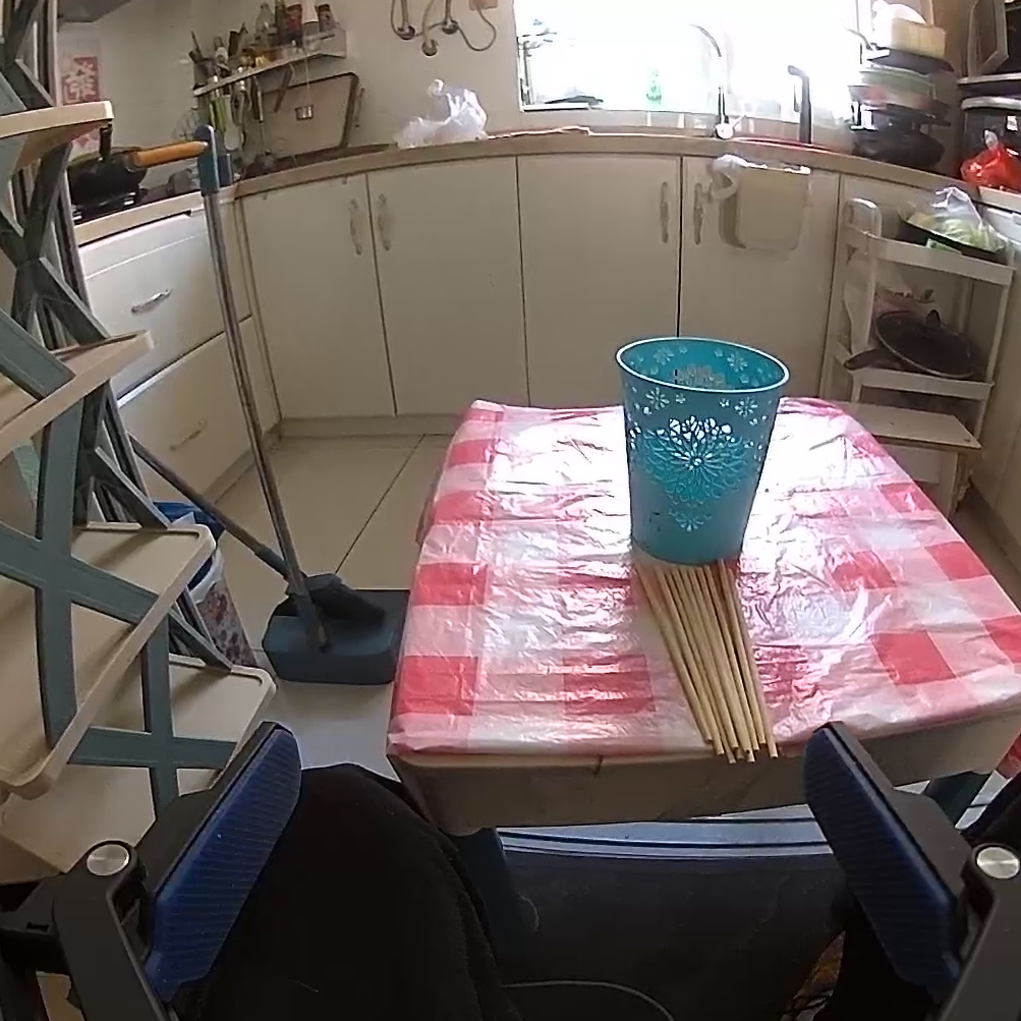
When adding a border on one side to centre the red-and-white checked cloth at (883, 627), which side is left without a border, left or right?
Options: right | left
left
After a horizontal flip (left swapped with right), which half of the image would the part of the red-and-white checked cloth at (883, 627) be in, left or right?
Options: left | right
left
